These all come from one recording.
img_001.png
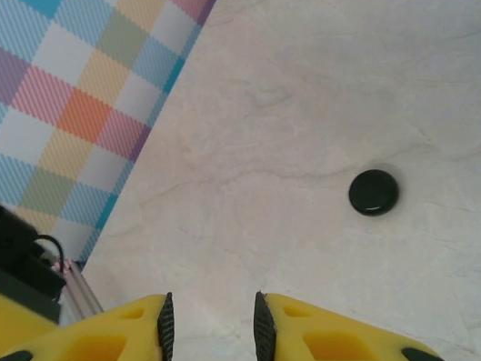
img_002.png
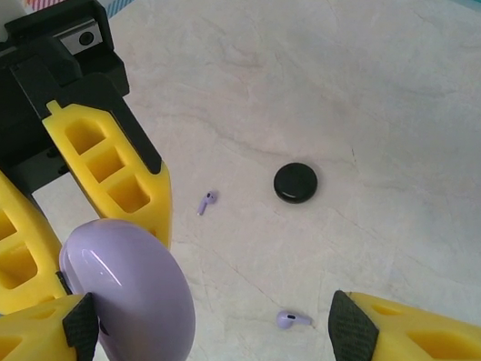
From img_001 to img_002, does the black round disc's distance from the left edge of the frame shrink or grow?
shrink

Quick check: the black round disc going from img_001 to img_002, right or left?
left

